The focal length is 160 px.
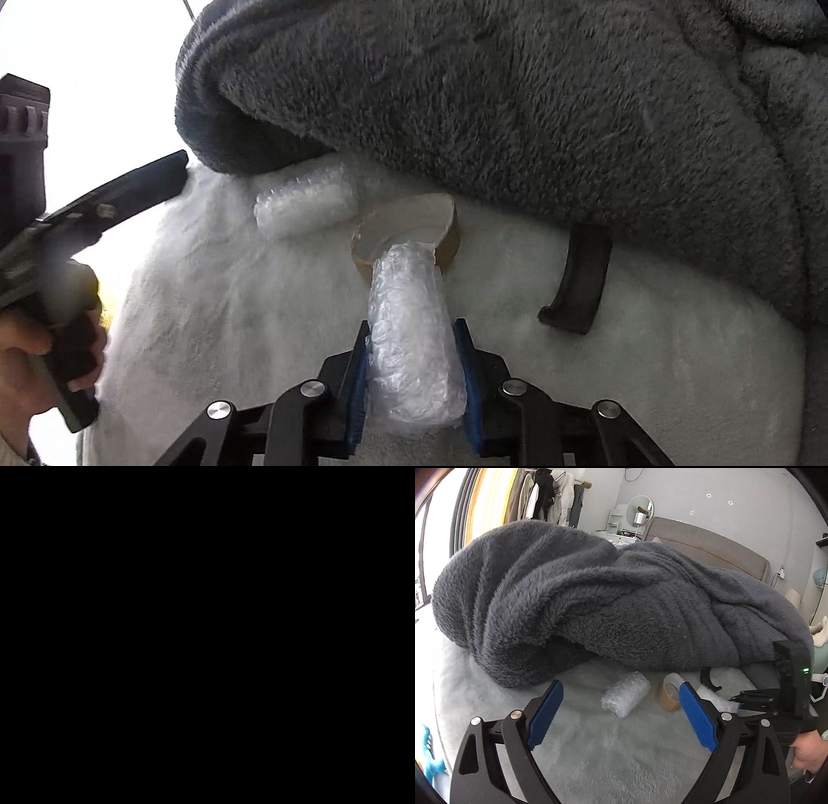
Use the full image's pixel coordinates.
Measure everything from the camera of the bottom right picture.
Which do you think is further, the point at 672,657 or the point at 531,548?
the point at 672,657

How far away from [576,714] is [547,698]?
0.086 m

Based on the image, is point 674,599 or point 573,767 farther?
point 674,599

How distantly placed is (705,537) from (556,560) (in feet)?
6.216

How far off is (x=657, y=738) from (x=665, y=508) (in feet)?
7.742

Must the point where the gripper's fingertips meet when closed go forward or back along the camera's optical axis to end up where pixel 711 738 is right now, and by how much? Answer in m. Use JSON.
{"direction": "back", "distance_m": 0.072}

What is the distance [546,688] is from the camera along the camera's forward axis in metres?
0.174

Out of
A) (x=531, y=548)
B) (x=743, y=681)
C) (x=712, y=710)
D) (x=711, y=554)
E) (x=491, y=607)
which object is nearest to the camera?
(x=712, y=710)

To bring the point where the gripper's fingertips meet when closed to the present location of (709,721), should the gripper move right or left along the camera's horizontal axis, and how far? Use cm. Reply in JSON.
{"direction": "right", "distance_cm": 4.8}

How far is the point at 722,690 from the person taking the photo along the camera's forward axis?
0.236 meters

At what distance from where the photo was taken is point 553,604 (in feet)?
0.373

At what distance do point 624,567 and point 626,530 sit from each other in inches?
87.30

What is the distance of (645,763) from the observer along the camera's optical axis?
0.401 feet

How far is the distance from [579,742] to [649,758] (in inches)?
2.90

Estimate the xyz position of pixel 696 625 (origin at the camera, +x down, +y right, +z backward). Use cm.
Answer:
(-2.2, 12.4, -23.6)

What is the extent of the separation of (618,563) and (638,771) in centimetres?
27.0

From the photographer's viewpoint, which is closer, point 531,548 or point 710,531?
point 531,548

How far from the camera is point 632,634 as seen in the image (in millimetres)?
165

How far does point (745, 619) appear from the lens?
10.78 inches

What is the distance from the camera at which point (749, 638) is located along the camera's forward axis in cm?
26.1

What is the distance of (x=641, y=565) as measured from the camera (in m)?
0.253

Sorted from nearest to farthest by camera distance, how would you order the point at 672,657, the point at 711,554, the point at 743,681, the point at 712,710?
the point at 712,710, the point at 672,657, the point at 743,681, the point at 711,554

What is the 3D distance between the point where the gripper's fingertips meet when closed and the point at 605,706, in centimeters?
6.1

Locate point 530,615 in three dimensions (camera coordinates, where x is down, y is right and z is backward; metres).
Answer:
(-0.018, -0.068, -0.106)

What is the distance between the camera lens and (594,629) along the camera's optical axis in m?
0.142

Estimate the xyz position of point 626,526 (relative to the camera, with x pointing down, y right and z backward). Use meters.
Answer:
(-1.653, 0.087, -1.898)

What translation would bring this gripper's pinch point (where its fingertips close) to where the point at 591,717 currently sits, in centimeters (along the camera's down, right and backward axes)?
(5.3, -3.2, -2.9)
